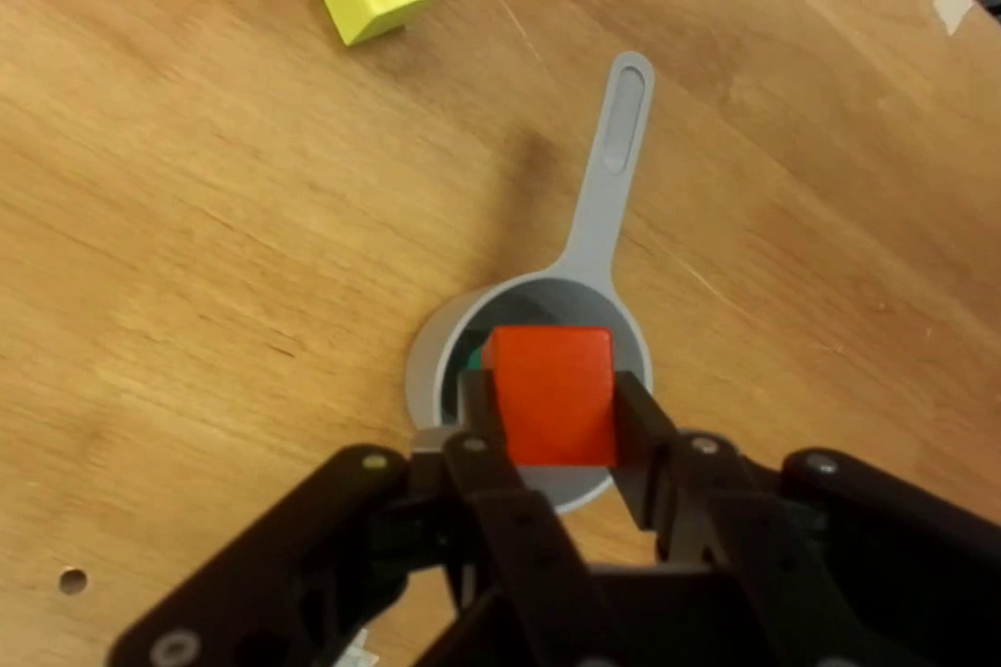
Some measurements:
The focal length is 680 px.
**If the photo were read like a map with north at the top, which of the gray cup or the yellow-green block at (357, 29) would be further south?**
the gray cup

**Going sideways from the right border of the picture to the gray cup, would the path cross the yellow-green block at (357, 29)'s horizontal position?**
no

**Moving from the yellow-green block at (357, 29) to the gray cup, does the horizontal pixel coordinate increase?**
yes

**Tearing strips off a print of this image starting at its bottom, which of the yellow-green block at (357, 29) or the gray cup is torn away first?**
the gray cup

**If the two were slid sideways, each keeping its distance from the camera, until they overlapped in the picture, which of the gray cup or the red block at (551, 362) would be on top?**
the red block

